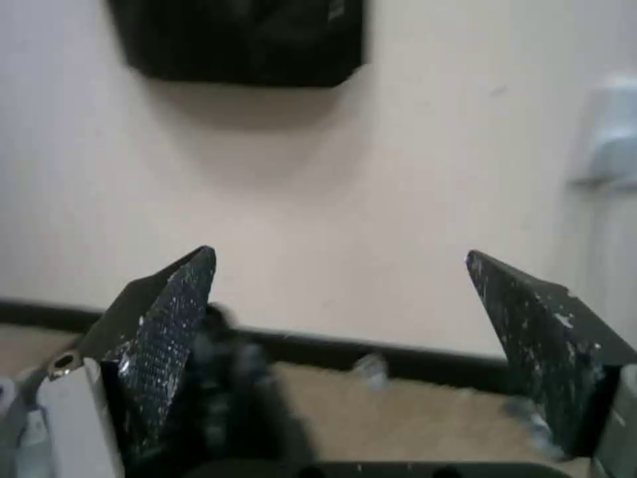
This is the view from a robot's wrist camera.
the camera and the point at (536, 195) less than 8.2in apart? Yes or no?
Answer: No
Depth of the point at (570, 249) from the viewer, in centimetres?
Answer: 42.6cm from the camera.
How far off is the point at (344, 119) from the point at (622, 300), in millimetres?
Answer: It comes to 430mm.
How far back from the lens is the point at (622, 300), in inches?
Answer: The point at (622, 300) sits about 17.5in away.
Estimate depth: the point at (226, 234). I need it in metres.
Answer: I'd say 0.531m.
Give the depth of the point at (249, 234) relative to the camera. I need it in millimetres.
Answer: The point at (249, 234) sits about 523mm away.
